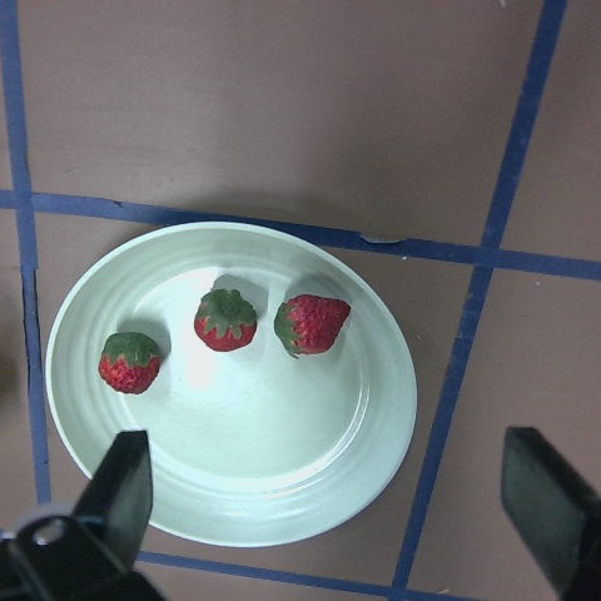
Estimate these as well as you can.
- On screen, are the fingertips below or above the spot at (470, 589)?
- above
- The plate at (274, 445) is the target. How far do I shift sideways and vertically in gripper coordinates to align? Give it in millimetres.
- 20 mm left and 83 mm down
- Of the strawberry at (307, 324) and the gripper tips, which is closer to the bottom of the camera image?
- the gripper tips
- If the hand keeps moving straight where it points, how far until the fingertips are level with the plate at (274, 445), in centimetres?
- 16.8 cm
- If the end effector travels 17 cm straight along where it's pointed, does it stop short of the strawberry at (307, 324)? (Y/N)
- N
